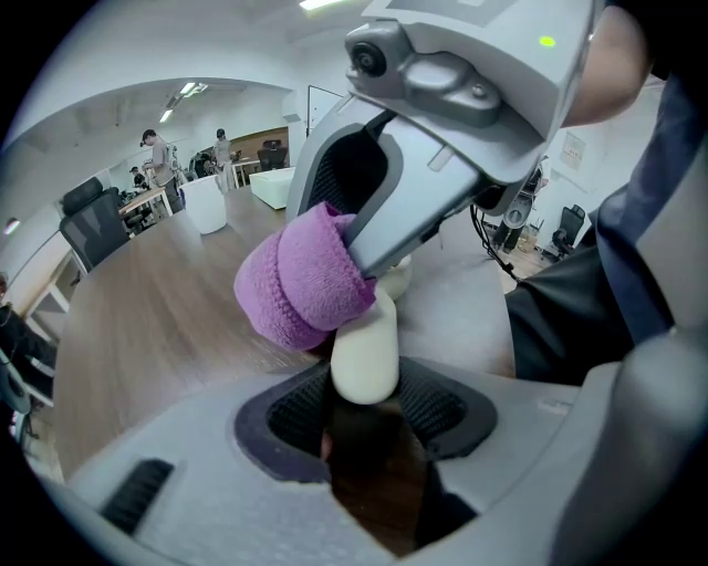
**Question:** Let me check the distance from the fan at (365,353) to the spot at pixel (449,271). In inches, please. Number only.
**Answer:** 7.0

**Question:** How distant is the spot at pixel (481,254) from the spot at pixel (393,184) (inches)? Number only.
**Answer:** 9.9

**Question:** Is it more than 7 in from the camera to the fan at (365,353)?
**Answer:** No.

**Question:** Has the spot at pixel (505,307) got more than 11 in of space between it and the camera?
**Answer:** No.

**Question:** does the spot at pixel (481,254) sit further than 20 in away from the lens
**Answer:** No.

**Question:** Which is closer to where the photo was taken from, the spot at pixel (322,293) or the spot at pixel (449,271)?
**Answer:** spot at pixel (322,293)

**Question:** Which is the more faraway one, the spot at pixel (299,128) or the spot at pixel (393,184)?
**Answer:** spot at pixel (299,128)

